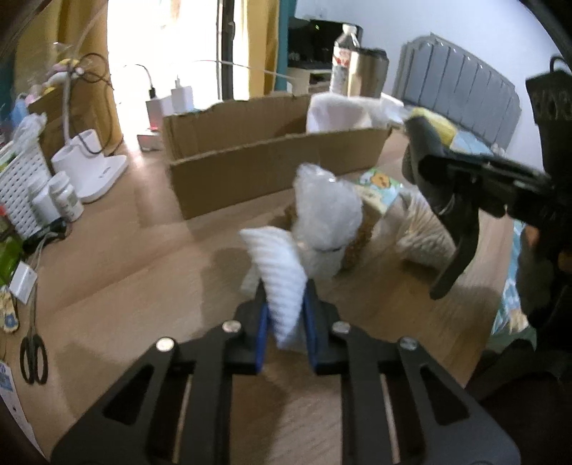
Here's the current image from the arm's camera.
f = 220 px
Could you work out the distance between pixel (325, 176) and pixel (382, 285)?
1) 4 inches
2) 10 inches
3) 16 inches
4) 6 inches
1) 4 inches
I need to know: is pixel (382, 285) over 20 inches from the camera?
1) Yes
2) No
2) No
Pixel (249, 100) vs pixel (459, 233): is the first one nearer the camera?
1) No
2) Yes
1) No
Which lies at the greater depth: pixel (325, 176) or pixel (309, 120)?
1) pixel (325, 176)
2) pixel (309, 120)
2) pixel (309, 120)
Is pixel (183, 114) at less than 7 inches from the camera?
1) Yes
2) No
2) No
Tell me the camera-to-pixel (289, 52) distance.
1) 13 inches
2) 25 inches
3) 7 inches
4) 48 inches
4) 48 inches
